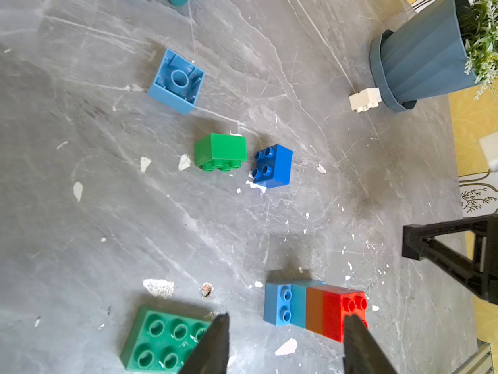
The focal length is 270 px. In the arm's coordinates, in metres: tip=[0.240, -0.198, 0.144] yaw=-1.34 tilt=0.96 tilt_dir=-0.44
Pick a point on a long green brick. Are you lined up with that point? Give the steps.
Long green brick: at (162, 337)
Spot straight below the gripper: (158, 286)
Error right in the image ≈ 0.000 m
Error up in the image ≈ -0.028 m
Image right, in the arm's axes = (cos(yaw), sin(yaw)) = (cos(-1.34), sin(-1.34)) = (0.229, -0.973)
Image up, in the arm's axes = (-sin(yaw), cos(yaw)) = (0.973, 0.229)
Move = error right × image right + error up × image up = 0.000 × (0.229, -0.973) + (-0.028) × (0.973, 0.229) = (-0.027, -0.006) m
New position = tip + move = (0.240, -0.198) + (-0.027, -0.006) = (0.213, -0.204) m
Length of the move = √((-0.027)² + (-0.006)²) = 0.028 m
Lined up (within 0.02 m)? 0.028 ≥ 0.02, so no
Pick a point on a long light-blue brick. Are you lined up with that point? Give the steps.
Long light-blue brick: at (285, 304)
Spot straight below the gripper: (158, 286)
Error right in the image ≈ 0.104 m
Error up in the image ≈ -0.022 m
Image right, in the arm's axes = (cos(yaw), sin(yaw)) = (cos(-1.34), sin(-1.34)) = (0.229, -0.973)
Image up, in the arm's axes = (-sin(yaw), cos(yaw)) = (0.973, 0.229)
Move = error right × image right + error up × image up = 0.104 × (0.229, -0.973) + (-0.022) × (0.973, 0.229) = (0.002, -0.106) m
New position = tip + move = (0.240, -0.198) + (0.002, -0.106) = (0.242, -0.304) m
Length of the move = √(0.002² + (-0.106)²) = 0.106 m
Lined up (within 0.02 m)? 0.106 ≥ 0.02, so no
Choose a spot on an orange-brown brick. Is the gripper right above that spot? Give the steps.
Orange-brown brick: at (314, 310)
Spot straight below the gripper: (158, 286)
Error right in the image ≈ 0.111 m
Error up in the image ≈ -0.023 m
Image right, in the arm's axes = (cos(yaw), sin(yaw)) = (cos(-1.34), sin(-1.34)) = (0.229, -0.973)
Image up, in the arm's axes = (-sin(yaw), cos(yaw)) = (0.973, 0.229)
Move = error right × image right + error up × image up = 0.111 × (0.229, -0.973) + (-0.023) × (0.973, 0.229) = (0.003, -0.113) m
New position = tip + move = (0.240, -0.198) + (0.003, -0.113) = (0.243, -0.311) m
Length of the move = √(0.003² + (-0.113)²) = 0.113 m
Lined up (within 0.02 m)? 0.113 ≥ 0.02, so no
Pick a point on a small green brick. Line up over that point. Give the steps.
Small green brick: at (220, 151)
Spot straight below the gripper: (158, 286)
Error right in the image ≈ 0.027 m
Error up in the image ≈ 0.092 m
Image right, in the arm's axes = (cos(yaw), sin(yaw)) = (cos(-1.34), sin(-1.34)) = (0.229, -0.973)
Image up, in the arm's axes = (-sin(yaw), cos(yaw)) = (0.973, 0.229)
Move = error right × image right + error up × image up = 0.027 × (0.229, -0.973) + 0.092 × (0.973, 0.229) = (0.096, -0.005) m
New position = tip + move = (0.240, -0.198) + (0.096, -0.005) = (0.336, -0.203) m
Length of the move = √(0.096² + (-0.005)²) = 0.096 m
Lined up before the move (within 0.02 m)? 0.096 ≥ 0.02, so no
